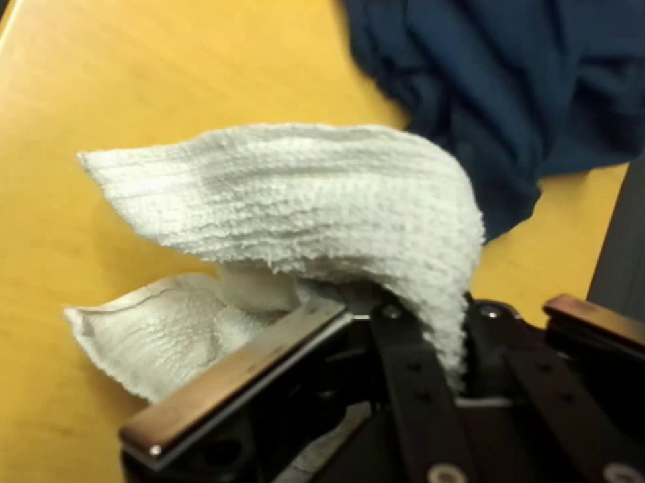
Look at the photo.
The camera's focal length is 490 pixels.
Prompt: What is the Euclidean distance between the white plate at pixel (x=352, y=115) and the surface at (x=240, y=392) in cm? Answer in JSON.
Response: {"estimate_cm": null}

Prompt: Can the camera see the towel right now? Answer in JSON.
Response: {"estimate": true}

